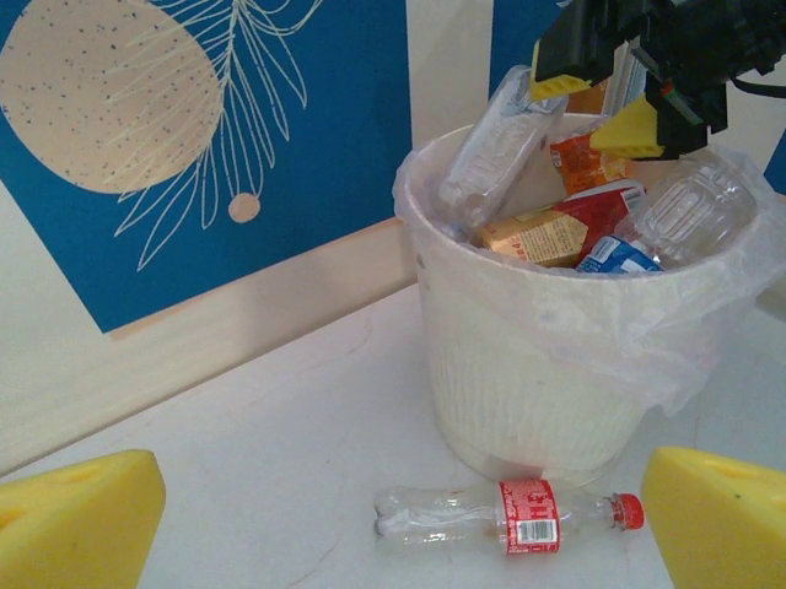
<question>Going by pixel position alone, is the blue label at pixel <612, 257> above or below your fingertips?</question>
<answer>above</answer>
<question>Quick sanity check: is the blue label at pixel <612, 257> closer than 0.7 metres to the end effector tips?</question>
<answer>yes</answer>
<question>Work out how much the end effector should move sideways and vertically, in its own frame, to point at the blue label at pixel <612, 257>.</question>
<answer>right 0.145 metres, down 0.047 metres</answer>
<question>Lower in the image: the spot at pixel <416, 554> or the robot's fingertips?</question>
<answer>the spot at pixel <416, 554></answer>
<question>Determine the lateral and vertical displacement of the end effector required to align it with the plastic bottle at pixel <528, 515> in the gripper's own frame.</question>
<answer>right 0.115 metres, down 0.285 metres</answer>
